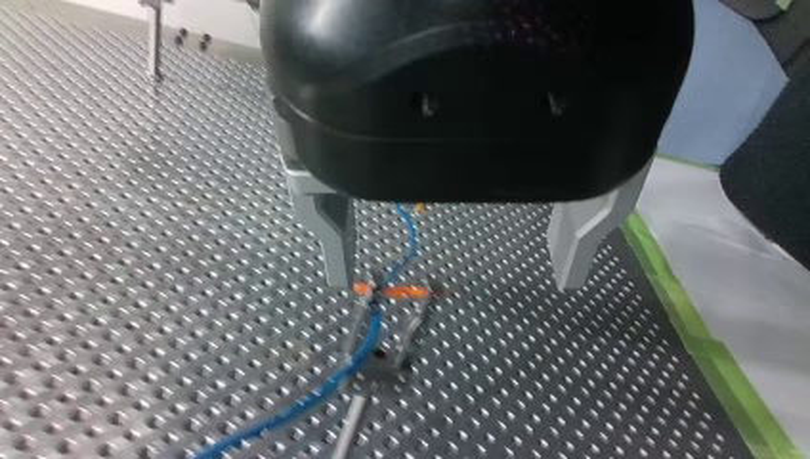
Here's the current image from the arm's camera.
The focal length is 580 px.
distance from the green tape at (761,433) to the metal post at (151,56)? 69.3 centimetres
